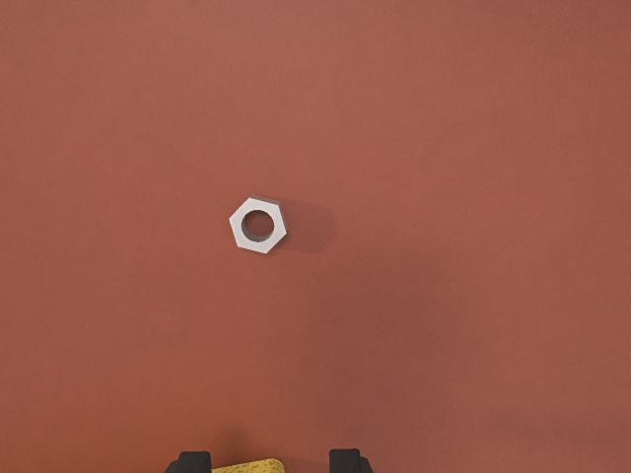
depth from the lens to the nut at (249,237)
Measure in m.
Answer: 0.134 metres.
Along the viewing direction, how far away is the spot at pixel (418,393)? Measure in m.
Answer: 0.149 metres.
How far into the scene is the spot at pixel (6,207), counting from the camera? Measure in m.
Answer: 0.137 metres.
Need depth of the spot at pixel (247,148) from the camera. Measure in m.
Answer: 0.134 metres.
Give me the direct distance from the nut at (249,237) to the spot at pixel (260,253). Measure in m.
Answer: 0.008 metres.
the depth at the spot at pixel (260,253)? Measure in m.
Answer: 0.140 metres.
